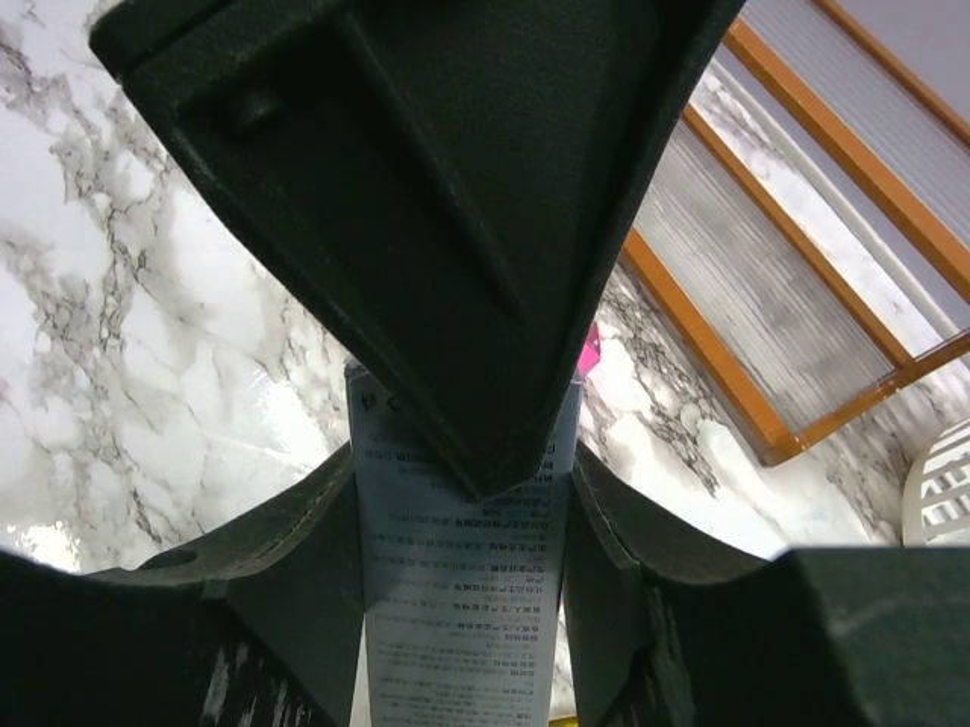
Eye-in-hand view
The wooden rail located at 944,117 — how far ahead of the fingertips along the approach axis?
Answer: Around 29.8 cm.
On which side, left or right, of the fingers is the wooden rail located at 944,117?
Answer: Right.
